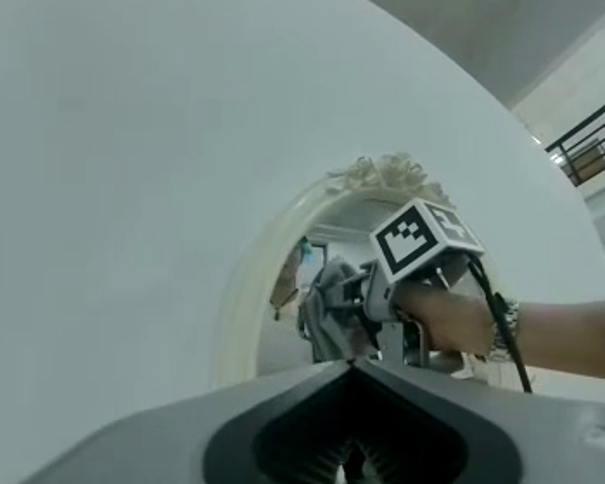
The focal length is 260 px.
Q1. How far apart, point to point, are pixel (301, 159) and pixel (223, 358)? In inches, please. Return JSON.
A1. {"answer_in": 12.5}

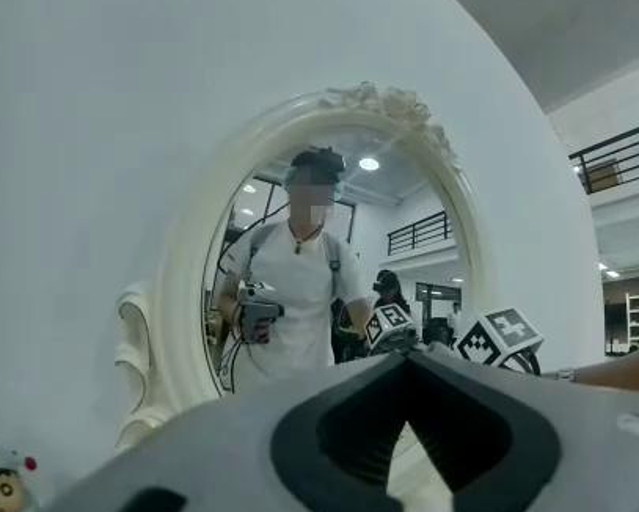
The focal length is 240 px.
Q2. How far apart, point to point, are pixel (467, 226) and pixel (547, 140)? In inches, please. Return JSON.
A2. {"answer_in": 40.4}

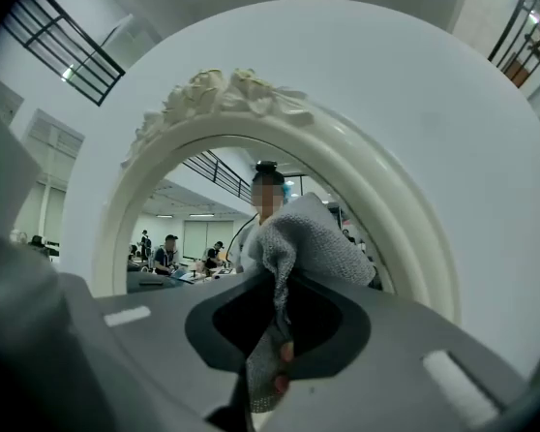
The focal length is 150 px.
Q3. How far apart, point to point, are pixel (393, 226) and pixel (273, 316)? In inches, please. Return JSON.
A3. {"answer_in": 4.2}

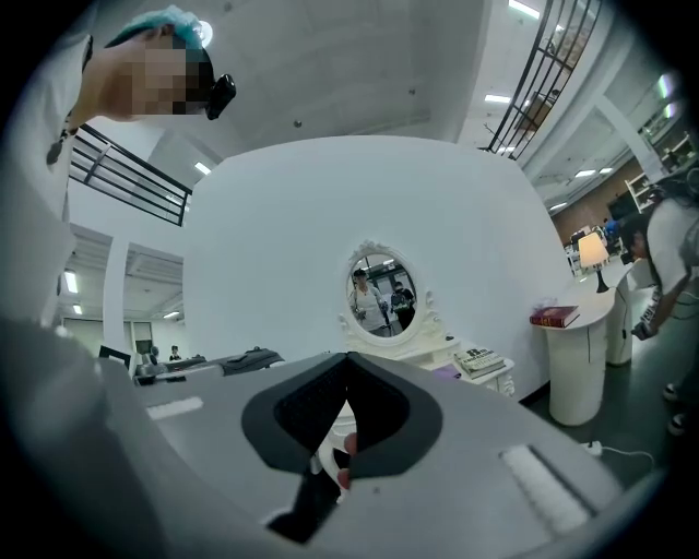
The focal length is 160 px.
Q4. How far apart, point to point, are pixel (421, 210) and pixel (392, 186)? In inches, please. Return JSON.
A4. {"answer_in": 11.6}

